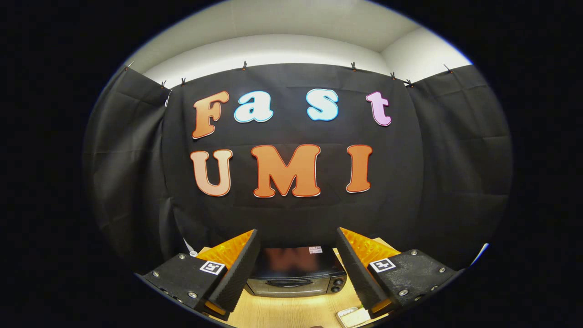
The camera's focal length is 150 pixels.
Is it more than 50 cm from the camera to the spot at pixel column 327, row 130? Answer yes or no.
Yes
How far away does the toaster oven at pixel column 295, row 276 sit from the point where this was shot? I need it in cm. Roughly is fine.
Approx. 33 cm
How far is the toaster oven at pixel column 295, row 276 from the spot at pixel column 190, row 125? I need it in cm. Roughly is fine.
Approx. 105 cm
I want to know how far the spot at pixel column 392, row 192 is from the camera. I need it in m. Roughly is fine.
Approx. 0.76 m
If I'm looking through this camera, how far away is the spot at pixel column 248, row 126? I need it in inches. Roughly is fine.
Approx. 29 in
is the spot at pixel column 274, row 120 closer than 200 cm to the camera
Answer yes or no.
Yes
